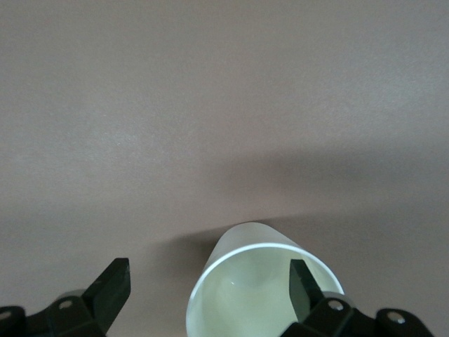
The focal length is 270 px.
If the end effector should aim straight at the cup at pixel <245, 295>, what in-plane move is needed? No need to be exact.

Just 25mm right and 34mm down.

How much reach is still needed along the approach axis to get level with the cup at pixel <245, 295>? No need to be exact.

It's 37mm.

